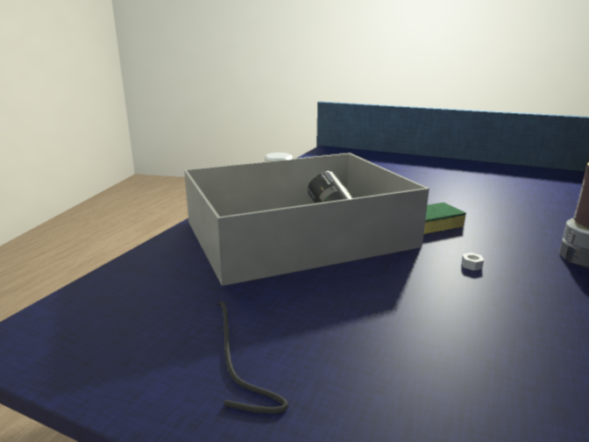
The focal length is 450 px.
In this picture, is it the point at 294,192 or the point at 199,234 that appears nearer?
the point at 199,234

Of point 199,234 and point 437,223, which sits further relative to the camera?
point 437,223

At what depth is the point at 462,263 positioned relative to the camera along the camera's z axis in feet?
2.67

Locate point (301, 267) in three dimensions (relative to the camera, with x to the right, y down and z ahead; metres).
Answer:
(0.011, 0.082, 0.787)

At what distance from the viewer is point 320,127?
1.69m

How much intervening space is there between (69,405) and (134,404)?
7.2 cm

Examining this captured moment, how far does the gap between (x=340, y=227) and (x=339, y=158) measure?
0.34 metres

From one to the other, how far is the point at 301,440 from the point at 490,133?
129.1 cm

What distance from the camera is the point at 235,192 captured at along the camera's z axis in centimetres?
100.8

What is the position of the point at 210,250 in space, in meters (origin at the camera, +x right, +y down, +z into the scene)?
(-0.148, 0.052, 0.788)

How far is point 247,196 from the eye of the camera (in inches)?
40.29

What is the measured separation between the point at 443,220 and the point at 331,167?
0.29 meters

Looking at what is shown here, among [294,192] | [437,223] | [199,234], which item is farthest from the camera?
[294,192]

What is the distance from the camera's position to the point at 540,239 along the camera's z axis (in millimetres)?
917

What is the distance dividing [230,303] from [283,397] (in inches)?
8.32

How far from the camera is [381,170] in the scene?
967 mm

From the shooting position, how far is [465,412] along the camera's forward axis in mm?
492

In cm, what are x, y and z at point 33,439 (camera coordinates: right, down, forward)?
(-92.3, 77.4, 156.8)

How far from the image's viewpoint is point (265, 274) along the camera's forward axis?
763mm

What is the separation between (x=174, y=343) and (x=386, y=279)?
0.36 meters

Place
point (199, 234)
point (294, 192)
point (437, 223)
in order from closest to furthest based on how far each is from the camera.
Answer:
point (199, 234)
point (437, 223)
point (294, 192)

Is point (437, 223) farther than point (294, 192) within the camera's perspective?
No

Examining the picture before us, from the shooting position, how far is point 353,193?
109.4 cm
